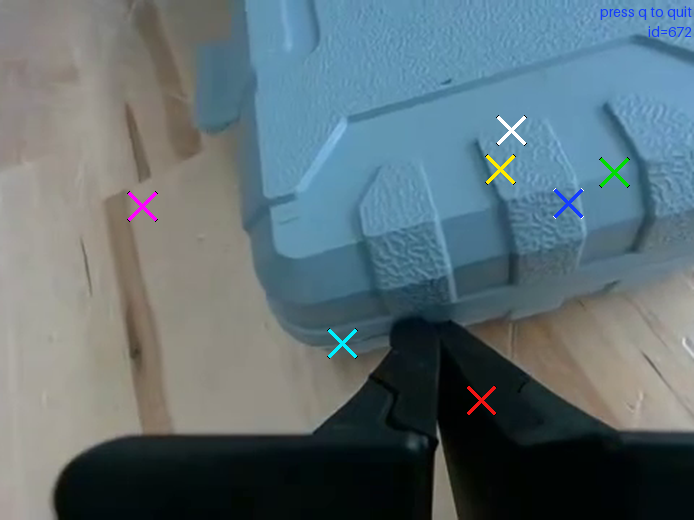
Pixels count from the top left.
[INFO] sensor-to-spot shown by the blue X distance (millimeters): 87
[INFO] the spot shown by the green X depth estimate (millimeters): 87
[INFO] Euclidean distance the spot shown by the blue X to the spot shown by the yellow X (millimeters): 15
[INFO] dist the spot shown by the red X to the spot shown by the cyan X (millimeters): 47
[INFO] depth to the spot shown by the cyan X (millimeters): 109
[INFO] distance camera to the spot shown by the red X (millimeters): 67
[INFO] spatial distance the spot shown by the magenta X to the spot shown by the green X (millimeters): 162
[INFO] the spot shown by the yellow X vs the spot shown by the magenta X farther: spot shown by the magenta X
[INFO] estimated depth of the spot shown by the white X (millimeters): 97
